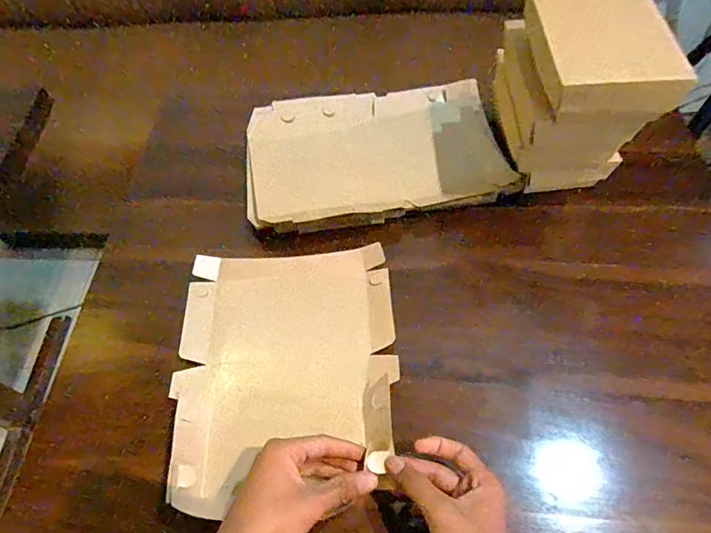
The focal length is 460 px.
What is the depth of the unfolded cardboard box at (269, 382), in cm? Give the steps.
Endpoints: (218, 257), (218, 521)
Real size ≈ 27.9 cm
Size in pixels = 521 - 257 = 264 px
Depth = focal length × real size / size in pixels = 460 × 27.9 / 264 = 48.6 cm
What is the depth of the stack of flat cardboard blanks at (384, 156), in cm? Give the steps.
Endpoints: (246, 207), (521, 175)
Real size ≈ 37.5 cm
Size in pixels = √((521 - 246)² + (207 - 175)²) = 277 px
Depth = focal length × real size / size in pixels = 460 × 37.5 / 277 = 62.3 cm
